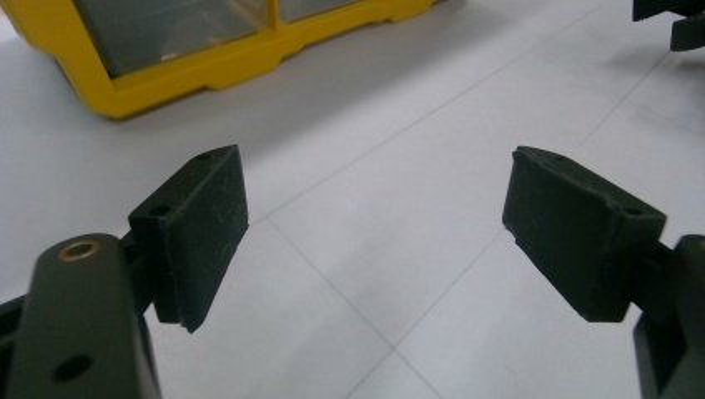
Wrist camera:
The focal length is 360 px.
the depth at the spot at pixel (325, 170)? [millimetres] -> 219 millimeters, roughly.
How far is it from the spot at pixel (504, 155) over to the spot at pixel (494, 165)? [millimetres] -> My estimate is 15 millimeters.
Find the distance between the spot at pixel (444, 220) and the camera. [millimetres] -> It's roughly 205 millimeters from the lens.
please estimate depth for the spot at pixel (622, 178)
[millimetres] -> The depth is 244 millimeters.
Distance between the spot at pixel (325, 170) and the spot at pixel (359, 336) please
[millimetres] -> ~101 millimeters
